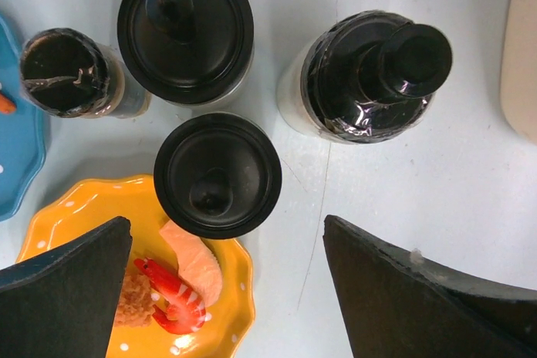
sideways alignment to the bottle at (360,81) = 2.1 in to the right.
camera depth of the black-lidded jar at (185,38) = 5.5 in.
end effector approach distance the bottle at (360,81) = 1.5 in.
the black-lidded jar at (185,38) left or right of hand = Left.
